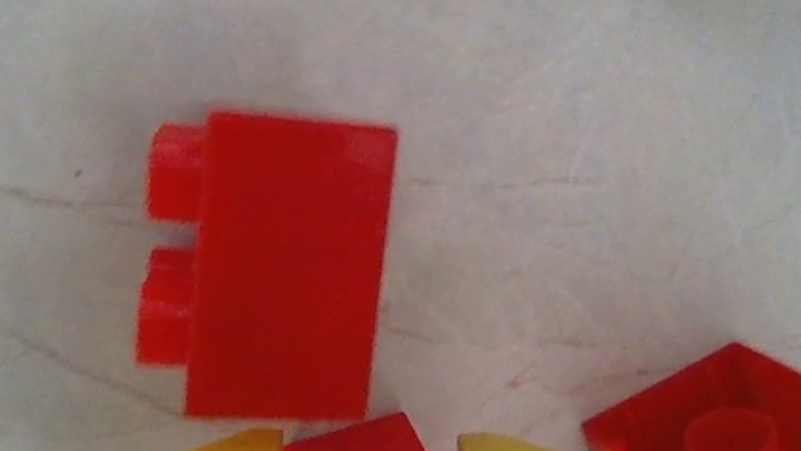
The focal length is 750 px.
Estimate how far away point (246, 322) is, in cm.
7.5
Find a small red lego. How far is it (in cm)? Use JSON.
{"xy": [267, 309], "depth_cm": 7.5}
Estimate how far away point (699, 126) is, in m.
0.119
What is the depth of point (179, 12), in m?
0.099
